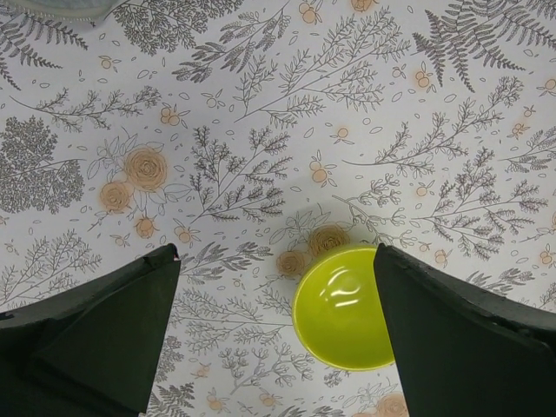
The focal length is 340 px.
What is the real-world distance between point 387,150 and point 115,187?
248mm

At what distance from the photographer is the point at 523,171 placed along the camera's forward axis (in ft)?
0.988

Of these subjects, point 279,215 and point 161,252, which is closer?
point 161,252

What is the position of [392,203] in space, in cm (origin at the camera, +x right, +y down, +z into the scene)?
(10.2, -0.9, 31.1)

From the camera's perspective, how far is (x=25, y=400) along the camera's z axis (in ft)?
0.211

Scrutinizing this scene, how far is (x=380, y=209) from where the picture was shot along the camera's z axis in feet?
1.026

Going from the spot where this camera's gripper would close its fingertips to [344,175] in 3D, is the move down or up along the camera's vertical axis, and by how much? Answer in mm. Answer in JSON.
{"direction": "up", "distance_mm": 51}

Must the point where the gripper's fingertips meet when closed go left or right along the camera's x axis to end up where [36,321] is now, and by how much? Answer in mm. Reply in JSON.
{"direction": "left", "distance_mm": 48}

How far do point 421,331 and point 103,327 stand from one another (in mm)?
89

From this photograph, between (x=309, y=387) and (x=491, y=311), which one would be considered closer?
(x=491, y=311)

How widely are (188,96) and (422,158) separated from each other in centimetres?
21.2

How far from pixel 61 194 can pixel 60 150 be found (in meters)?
0.040

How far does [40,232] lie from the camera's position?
325 mm

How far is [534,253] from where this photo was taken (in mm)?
320

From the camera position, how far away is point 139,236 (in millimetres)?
324

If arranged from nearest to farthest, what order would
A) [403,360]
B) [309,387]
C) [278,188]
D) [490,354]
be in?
[490,354] < [403,360] < [278,188] < [309,387]

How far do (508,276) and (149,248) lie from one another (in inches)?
13.68

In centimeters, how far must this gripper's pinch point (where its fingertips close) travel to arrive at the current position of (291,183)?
16.6

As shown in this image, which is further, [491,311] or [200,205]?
[200,205]

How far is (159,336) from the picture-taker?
0.126 meters

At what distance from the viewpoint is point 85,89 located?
0.292 metres

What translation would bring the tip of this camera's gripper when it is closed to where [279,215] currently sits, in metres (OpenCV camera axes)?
(0.001, -0.016, 0.167)

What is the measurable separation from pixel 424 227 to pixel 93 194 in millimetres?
309

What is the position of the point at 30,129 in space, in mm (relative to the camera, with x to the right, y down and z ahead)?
(-223, -76, 301)

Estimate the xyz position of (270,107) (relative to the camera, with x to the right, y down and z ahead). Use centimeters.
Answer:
(-0.8, -9.2, 29.3)

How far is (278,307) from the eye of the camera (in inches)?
13.37

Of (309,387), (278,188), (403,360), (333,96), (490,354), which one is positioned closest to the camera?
(490,354)
